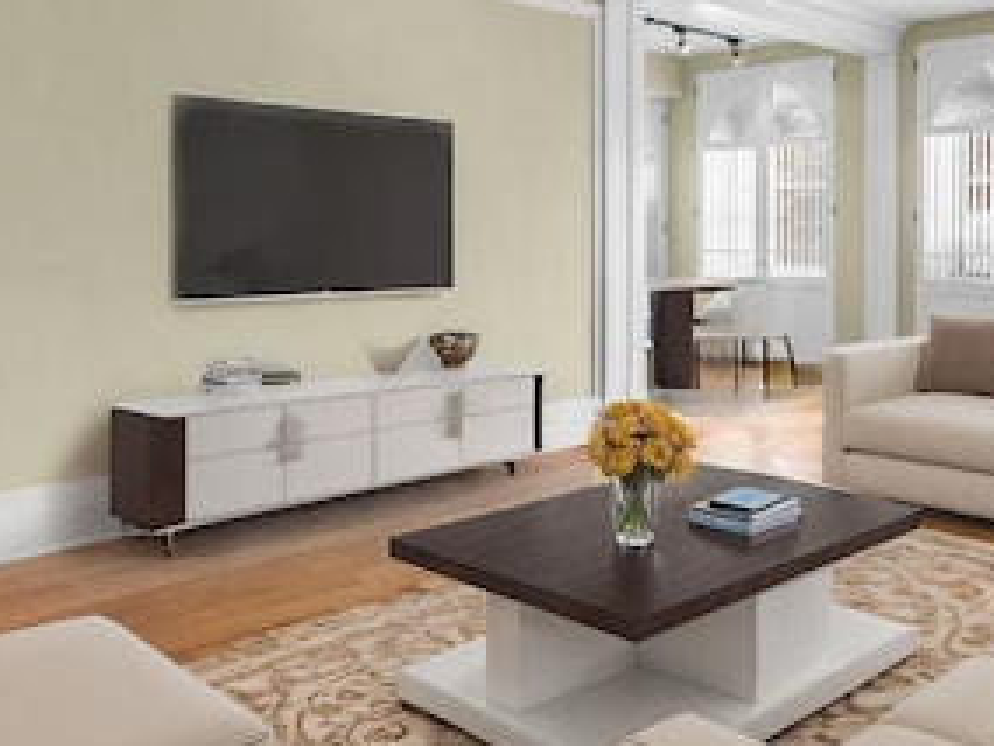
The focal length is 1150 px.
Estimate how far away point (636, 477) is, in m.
2.67
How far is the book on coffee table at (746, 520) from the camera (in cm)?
286.1
